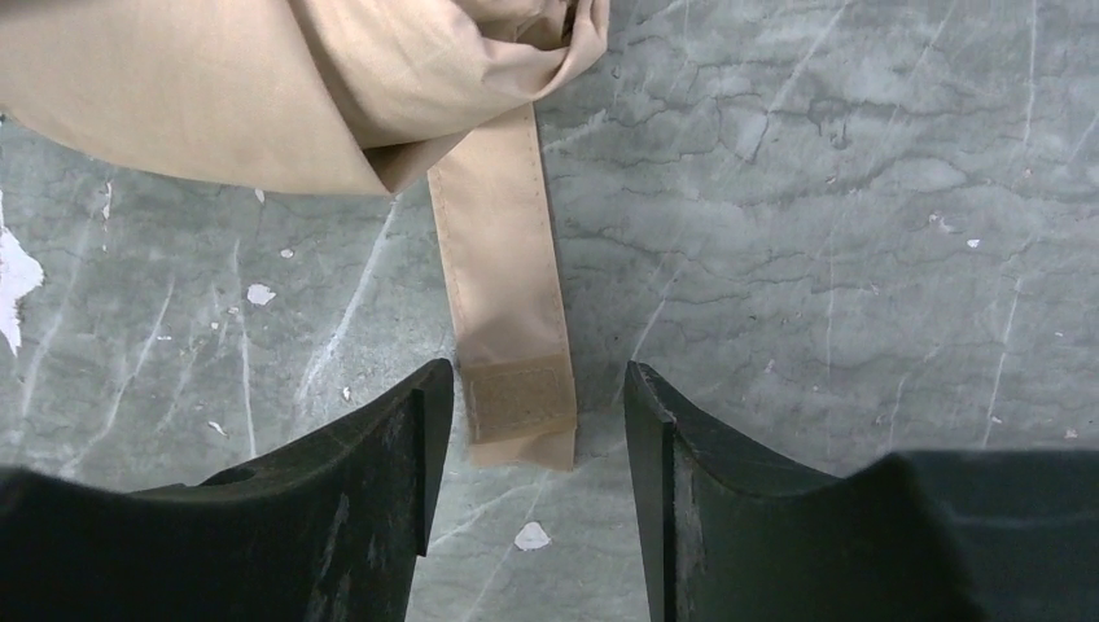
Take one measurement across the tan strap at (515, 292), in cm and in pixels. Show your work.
True size ≈ 3.0 cm
Edge pixels: (450, 303), (559, 286)
Size in the image = √((559 − 450)² + (303 − 286)²) = 110 px
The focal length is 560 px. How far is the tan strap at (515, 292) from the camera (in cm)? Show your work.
Depth = focal length × true size ÷ size in the image = 560 × 3.0 ÷ 110 = 15.3 cm
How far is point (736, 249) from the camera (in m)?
0.143
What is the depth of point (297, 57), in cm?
8.1
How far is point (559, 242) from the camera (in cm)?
14.8
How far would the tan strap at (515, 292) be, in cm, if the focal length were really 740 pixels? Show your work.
Depth = focal length × true size ÷ size in the image = 740 × 3.0 ÷ 110 = 20.2 cm
